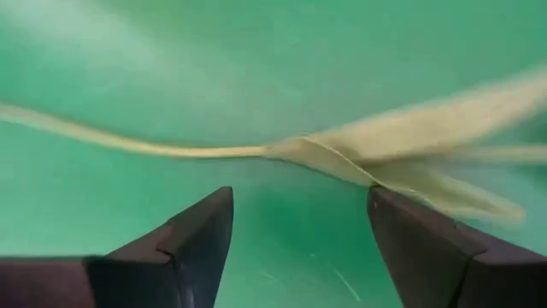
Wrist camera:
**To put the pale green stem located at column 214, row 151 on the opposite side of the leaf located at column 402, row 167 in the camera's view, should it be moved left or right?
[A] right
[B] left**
[A] right

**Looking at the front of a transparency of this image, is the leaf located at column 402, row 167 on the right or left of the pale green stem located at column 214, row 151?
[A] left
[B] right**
[B] right

